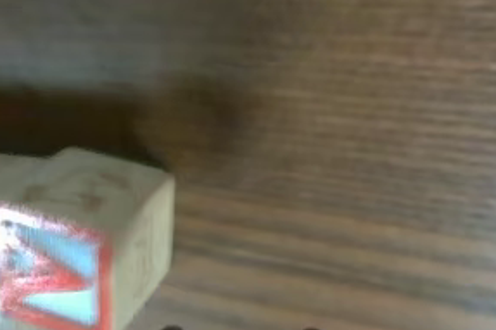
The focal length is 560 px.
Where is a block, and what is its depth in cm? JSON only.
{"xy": [76, 227], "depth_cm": 11.4}
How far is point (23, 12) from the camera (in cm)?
13.5
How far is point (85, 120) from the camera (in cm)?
14.2
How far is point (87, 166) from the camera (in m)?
0.137
